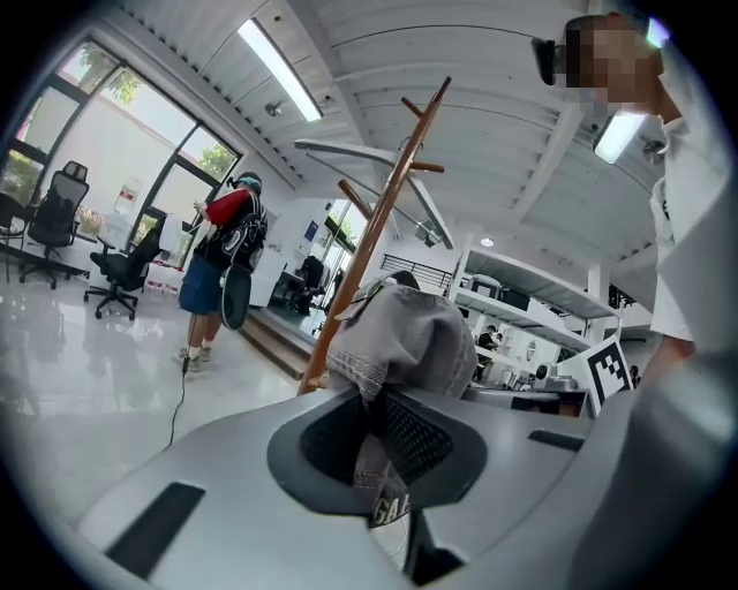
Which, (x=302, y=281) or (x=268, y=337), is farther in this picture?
(x=302, y=281)

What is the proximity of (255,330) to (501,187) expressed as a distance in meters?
3.65

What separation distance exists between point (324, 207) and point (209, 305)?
380.8 centimetres

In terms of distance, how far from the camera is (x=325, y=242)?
16.374 feet

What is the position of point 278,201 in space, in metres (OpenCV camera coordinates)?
(-1.730, -1.811, 2.874)

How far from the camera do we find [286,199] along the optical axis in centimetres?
301.9

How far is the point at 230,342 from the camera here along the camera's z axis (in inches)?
65.09

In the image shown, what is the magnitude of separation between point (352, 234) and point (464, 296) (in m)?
5.17

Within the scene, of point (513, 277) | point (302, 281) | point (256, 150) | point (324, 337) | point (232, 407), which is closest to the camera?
point (324, 337)

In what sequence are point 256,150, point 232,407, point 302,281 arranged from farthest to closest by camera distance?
point 302,281 > point 256,150 > point 232,407

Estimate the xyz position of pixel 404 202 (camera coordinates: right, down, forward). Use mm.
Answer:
(522, -1386, 2374)

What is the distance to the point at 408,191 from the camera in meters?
2.25

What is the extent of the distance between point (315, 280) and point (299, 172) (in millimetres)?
2501

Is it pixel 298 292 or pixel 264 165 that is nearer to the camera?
pixel 264 165

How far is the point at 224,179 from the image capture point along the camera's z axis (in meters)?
1.99

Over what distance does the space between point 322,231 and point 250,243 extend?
3884mm

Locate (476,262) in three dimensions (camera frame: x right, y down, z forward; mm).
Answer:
(1104, -341, 1600)

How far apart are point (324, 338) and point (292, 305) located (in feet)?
13.01

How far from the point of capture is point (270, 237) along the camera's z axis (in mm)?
2717

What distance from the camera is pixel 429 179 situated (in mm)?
2041

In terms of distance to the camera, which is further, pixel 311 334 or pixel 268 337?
pixel 311 334

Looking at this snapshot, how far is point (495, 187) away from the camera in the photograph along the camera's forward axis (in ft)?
5.40

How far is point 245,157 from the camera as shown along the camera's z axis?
77.84 inches
